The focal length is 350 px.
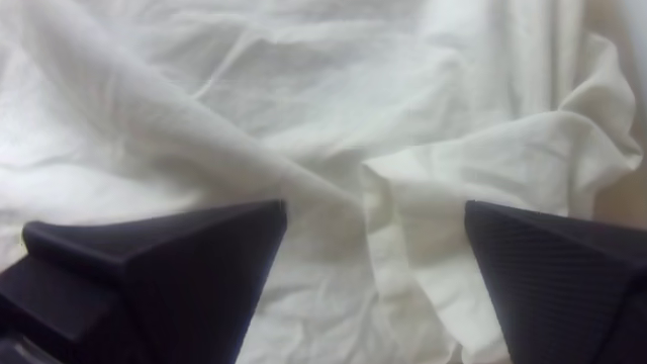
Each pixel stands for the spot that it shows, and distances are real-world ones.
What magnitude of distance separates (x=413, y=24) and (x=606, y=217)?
0.814 ft

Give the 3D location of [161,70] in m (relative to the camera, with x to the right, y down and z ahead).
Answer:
(-0.090, -0.055, 0.166)

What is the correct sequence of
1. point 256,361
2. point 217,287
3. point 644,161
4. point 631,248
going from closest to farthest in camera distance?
point 631,248
point 217,287
point 256,361
point 644,161

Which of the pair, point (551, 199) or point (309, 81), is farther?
point (309, 81)

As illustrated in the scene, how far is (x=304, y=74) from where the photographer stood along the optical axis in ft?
0.599

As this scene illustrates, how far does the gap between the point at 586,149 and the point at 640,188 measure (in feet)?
0.712

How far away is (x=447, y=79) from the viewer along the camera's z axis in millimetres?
185

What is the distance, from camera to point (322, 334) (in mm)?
180

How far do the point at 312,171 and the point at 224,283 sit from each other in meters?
0.096

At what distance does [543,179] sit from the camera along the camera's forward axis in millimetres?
149

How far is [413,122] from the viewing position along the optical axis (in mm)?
183

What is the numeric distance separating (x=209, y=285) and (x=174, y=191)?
10.0 centimetres

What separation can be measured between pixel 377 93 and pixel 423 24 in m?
0.055

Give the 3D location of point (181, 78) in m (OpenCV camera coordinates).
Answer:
(-0.077, -0.051, 0.169)

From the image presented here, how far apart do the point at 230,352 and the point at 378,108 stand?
0.463 feet

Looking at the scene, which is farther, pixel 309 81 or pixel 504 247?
pixel 309 81

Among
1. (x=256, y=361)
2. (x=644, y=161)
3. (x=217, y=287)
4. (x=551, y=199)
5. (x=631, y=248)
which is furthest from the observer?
(x=644, y=161)

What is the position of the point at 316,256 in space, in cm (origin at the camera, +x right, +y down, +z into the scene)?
(-0.4, 3.9, 18.0)

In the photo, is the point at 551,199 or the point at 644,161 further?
the point at 644,161

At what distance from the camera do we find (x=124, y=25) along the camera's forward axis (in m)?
0.160

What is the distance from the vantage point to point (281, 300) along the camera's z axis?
0.580 feet

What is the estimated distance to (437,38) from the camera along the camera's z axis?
0.188 metres

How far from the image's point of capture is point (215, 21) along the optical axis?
6.77 inches
